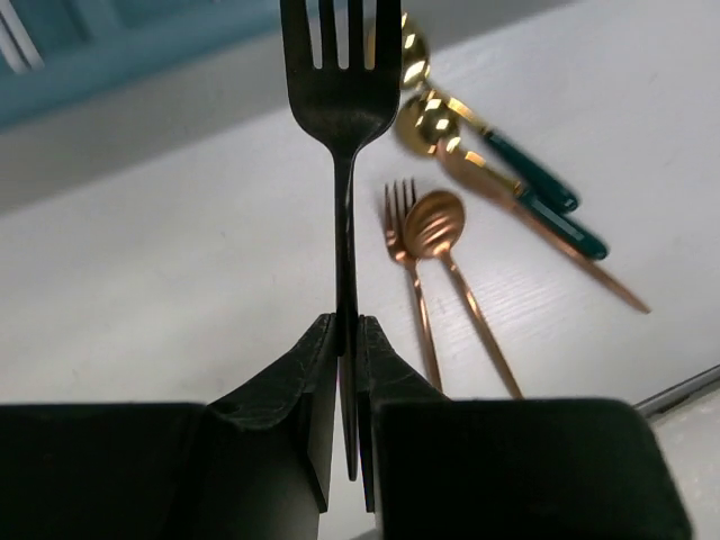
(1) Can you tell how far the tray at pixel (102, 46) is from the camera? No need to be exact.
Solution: about 19 cm
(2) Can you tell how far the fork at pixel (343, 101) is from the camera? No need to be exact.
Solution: about 10 cm
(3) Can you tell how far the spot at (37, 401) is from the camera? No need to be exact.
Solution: about 29 cm
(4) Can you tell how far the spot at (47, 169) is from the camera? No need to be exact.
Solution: about 27 cm
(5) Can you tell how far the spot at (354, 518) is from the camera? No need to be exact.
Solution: about 34 cm
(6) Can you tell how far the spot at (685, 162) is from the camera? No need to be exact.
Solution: about 33 cm
